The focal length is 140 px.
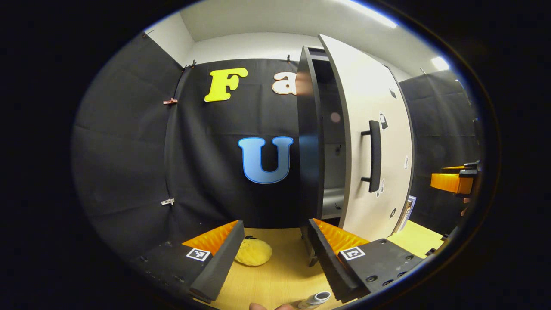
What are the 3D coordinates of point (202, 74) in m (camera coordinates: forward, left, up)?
(0.720, 0.525, 0.669)

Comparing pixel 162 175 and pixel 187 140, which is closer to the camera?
pixel 162 175

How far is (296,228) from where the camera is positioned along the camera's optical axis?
2.454 ft

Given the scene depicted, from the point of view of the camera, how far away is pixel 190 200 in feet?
2.393

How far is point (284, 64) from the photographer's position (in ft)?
2.677

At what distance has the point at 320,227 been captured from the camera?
0.399ft

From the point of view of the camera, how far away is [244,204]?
787 millimetres

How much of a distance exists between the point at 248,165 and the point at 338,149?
503 millimetres

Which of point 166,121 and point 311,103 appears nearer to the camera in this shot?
point 311,103

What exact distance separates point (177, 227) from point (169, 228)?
3.14 inches

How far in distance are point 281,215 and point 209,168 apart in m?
0.551

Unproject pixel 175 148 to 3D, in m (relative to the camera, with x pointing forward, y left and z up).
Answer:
(0.695, 0.617, 0.058)

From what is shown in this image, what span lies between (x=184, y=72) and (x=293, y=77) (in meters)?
0.841

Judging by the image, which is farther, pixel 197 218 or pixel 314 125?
pixel 197 218

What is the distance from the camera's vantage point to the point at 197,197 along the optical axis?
747mm

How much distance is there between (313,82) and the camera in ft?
1.083

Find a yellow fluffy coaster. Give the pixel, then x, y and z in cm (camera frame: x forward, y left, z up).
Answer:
(253, 252), at (42.0, 8.5, -43.2)

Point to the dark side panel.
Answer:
(310, 141)

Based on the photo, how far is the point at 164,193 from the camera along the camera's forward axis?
1.968 ft
